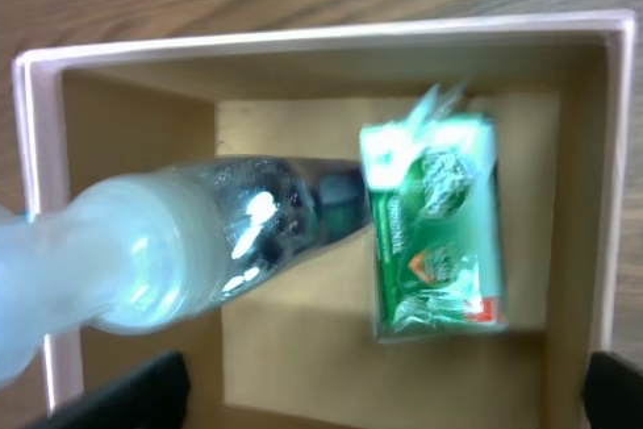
The left/right gap between the gripper fingers and the bottle measures 5 centimeters to the left.
Only counting the approach direction, the bottle is forward of the fingertip plane by 2 centimeters.
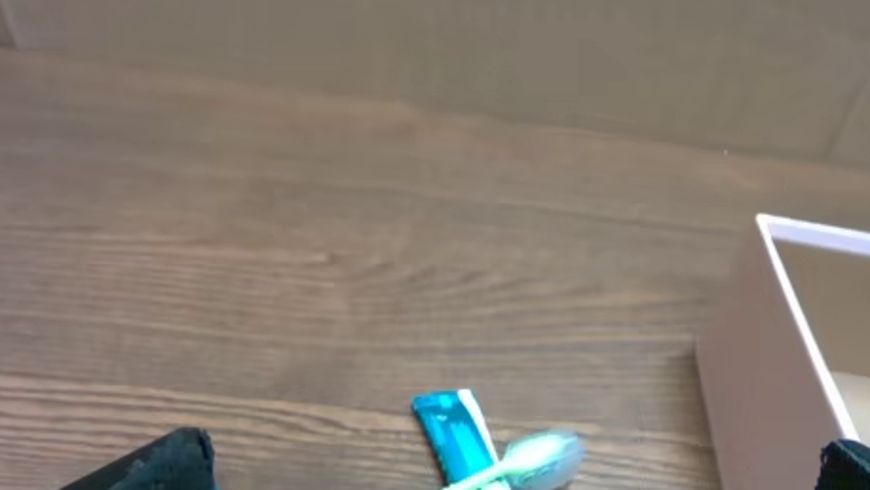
The left/right gap between the gripper fingers and the toothbrush measures 1 centimeter to the right.
Only counting the approach direction, the small toothpaste tube at pixel column 447, row 409 is forward of the fingertip plane by 17 centimeters.
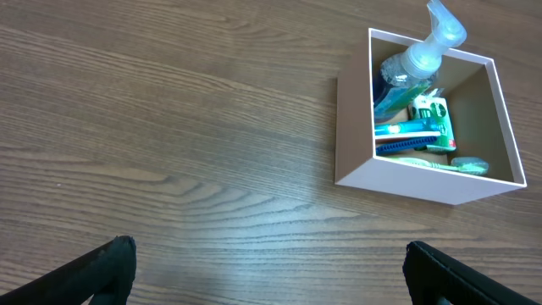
The left/right gap between the gripper fingers and the bottle measures 16 centimeters to the right.
Only counting the approach direction, the toothbrush is forward of the fingertip plane by 24 centimeters.
